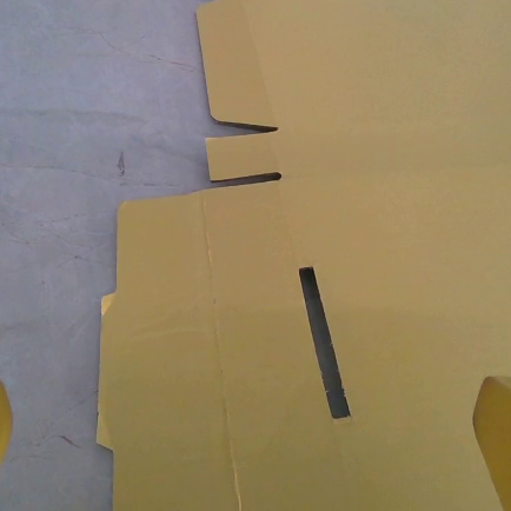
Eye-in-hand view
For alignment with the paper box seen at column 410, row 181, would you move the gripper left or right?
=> right
